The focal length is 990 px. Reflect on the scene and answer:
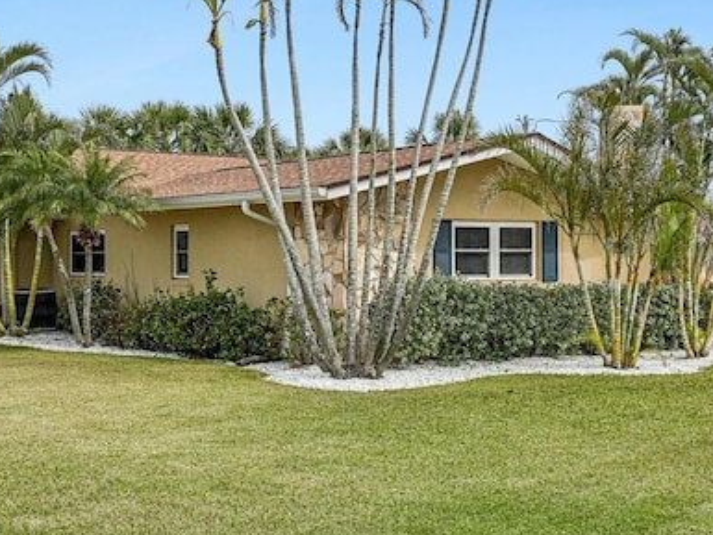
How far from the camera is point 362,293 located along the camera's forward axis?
1201 centimetres

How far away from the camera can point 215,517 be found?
18.4 ft

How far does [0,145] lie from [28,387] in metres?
7.02

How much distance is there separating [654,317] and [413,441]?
7821 mm

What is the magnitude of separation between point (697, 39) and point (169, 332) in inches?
358

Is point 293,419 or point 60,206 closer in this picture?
point 293,419

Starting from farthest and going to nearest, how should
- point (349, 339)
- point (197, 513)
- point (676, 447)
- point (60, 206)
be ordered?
point (60, 206) → point (349, 339) → point (676, 447) → point (197, 513)

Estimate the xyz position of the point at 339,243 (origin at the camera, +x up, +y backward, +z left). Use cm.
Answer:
(33, -1342, 23)

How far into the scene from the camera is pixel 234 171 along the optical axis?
17.3 m

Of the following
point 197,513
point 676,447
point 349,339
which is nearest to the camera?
point 197,513

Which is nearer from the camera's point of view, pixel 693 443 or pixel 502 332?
pixel 693 443

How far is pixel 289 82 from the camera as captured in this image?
1163 cm

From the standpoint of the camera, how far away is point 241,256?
14615 millimetres

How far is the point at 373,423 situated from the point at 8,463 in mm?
3052

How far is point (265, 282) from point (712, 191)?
21.7 feet

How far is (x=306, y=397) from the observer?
33.3 feet

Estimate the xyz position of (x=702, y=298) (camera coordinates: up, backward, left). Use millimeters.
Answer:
(-479, -15069, -5288)

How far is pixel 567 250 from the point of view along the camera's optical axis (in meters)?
15.6

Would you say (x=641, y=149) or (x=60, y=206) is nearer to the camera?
(x=641, y=149)

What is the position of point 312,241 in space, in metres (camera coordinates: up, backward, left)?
(0.31, -11.71, 0.53)

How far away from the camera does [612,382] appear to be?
36.6 feet

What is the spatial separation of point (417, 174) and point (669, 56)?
14.1 feet

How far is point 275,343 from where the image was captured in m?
13.6
